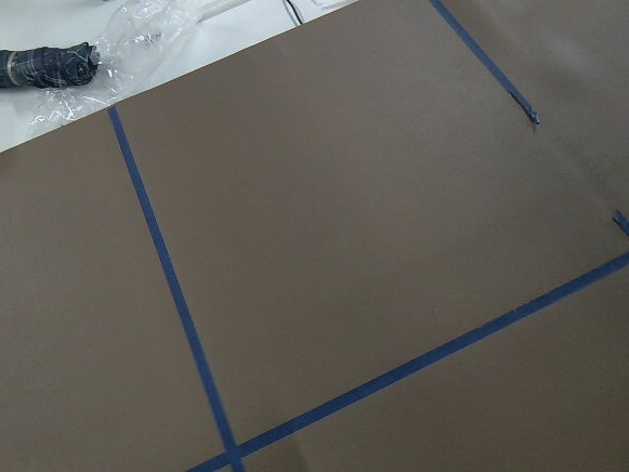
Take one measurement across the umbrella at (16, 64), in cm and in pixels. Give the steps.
Actual size ~ 4.6 cm
Endpoints: (15, 52), (19, 85)
Size in the image = sqrt((19 - 15)**2 + (85 - 52)**2) = 33 px
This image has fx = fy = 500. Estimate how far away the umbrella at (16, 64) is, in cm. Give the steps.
Depth = focal length * actual size / size in the image = 500 * 4.6 / 33 = 69.7 cm
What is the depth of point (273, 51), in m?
0.589
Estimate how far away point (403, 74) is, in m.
0.556
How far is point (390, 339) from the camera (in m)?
0.439
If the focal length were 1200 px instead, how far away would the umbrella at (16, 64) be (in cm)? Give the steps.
Depth = focal length * actual size / size in the image = 1200 * 4.6 / 33 = 167.3 cm
